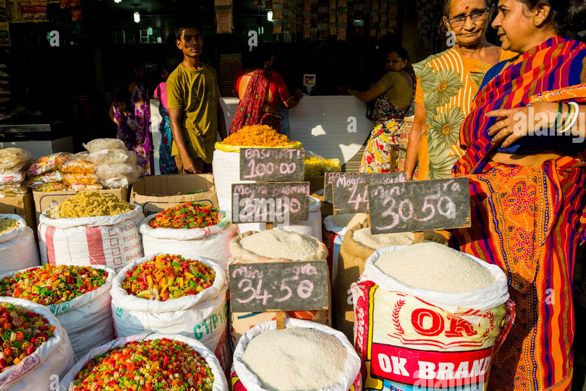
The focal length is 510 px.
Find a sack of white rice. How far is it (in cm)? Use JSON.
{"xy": [429, 343], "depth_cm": 127.1}
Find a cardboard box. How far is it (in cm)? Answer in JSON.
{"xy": [61, 195], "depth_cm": 253.1}
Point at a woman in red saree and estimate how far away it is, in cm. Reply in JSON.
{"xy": [548, 194], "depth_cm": 139.8}
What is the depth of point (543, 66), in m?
1.387
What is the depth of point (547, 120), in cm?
123.7
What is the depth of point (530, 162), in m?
1.429
